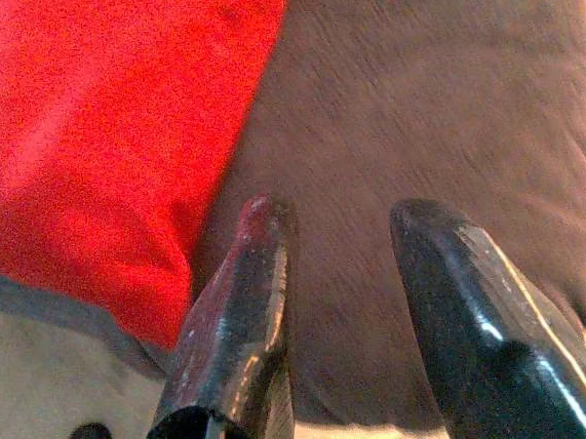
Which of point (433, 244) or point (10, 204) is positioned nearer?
point (433, 244)

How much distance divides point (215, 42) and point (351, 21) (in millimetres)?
52

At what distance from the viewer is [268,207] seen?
8.7 centimetres

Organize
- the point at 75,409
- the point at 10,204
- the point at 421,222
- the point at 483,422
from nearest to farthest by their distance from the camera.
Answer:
the point at 483,422 < the point at 421,222 < the point at 10,204 < the point at 75,409

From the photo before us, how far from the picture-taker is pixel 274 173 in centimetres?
14.1

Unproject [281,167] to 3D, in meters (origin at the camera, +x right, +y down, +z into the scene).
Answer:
(-0.004, -0.018, 0.141)

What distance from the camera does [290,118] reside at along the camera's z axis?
0.479ft

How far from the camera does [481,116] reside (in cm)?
13.7

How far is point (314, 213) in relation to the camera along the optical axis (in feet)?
0.438

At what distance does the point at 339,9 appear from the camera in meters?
0.154

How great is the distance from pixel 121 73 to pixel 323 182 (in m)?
0.073

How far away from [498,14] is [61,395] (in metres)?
0.712

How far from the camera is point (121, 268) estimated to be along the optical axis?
0.416 ft

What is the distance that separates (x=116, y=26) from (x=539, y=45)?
0.145 m

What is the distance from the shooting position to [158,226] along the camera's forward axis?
12.9cm

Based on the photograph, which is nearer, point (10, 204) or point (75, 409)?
point (10, 204)

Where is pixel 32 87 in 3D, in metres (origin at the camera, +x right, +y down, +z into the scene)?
(-0.080, -0.041, 0.126)

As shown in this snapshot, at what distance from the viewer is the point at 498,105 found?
0.139 metres

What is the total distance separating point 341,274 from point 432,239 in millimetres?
51

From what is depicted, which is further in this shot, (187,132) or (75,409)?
(75,409)

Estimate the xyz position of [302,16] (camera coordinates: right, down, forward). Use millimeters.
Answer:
(4, -78, 156)

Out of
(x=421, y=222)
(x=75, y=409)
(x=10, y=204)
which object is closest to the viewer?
(x=421, y=222)

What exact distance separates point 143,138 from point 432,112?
0.096 meters
